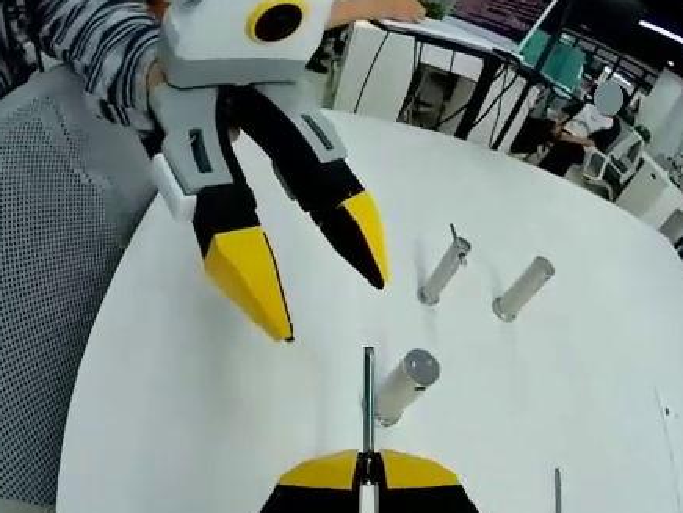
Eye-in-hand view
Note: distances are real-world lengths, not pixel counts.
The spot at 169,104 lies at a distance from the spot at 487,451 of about 272 mm.
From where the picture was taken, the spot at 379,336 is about 227 mm away.
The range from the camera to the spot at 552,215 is 424 mm.
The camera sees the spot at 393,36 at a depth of 1601 mm.
